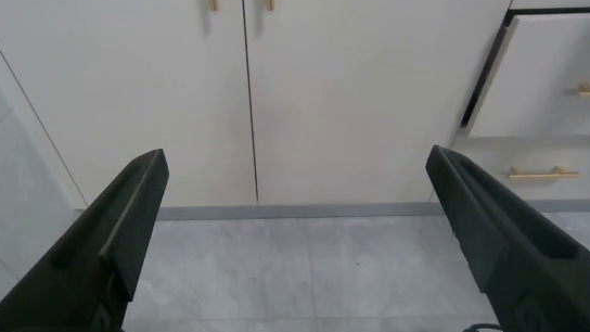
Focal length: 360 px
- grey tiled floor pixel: (285, 268)
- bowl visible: No.
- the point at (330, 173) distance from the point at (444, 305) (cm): 39.3
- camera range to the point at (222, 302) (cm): 78.5
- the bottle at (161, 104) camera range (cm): Bottle not visible.
